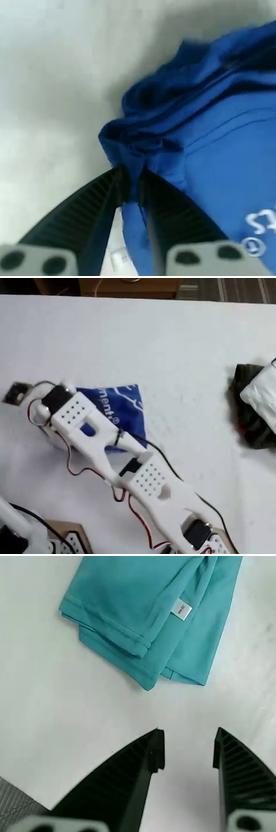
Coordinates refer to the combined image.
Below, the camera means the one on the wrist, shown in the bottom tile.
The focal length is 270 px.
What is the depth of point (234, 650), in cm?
25.6
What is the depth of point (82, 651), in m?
0.28
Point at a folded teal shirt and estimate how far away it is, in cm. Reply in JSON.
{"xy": [153, 610], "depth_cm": 24.2}
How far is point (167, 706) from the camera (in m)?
0.27
